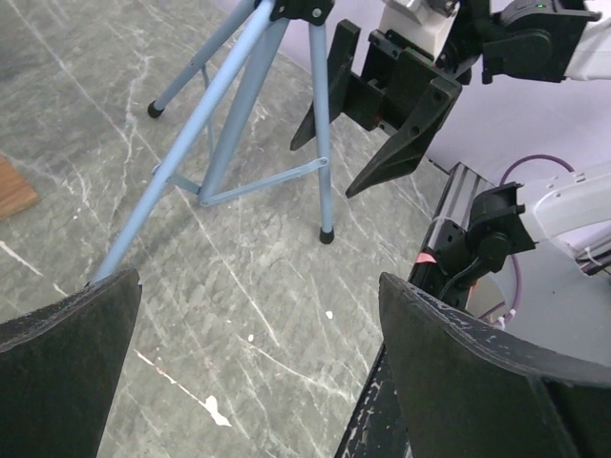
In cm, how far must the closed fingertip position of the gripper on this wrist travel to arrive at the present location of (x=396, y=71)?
28.3

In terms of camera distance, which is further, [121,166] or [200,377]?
[121,166]

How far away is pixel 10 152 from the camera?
0.430 metres

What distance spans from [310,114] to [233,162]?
20.5 cm

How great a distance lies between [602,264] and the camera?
0.793m

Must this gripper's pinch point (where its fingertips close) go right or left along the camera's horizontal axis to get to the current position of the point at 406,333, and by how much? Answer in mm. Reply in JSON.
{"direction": "right", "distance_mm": 46}

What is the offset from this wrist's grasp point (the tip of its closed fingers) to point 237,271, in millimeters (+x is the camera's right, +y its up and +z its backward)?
(-62, -31, -325)

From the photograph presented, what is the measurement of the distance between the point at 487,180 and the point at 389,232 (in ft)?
1.083

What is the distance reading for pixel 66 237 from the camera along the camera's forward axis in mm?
406

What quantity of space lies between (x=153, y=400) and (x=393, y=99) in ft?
1.149

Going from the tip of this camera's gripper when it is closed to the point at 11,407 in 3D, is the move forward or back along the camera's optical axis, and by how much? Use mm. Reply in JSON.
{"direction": "back", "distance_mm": 75}

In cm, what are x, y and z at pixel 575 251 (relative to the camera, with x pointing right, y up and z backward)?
(51.6, -4.3, -82.7)

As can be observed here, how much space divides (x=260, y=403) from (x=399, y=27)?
0.364 m

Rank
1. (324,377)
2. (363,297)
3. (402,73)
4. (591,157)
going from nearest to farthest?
(402,73) → (324,377) → (363,297) → (591,157)

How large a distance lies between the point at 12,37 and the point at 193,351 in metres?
0.490

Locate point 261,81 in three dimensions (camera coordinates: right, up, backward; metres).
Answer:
(-0.040, 0.132, -0.367)

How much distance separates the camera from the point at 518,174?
0.804 meters

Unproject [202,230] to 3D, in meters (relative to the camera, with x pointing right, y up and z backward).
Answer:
(-0.123, -0.002, -0.484)

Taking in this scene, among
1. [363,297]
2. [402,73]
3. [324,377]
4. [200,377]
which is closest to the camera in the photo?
[402,73]

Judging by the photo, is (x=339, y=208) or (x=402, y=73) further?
(x=339, y=208)

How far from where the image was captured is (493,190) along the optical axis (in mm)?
551

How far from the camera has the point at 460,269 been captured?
58.7 cm

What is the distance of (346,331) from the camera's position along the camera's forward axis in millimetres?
493

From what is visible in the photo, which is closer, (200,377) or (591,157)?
(200,377)

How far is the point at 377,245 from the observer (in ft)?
1.972

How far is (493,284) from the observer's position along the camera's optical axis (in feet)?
2.172

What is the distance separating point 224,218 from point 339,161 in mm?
245
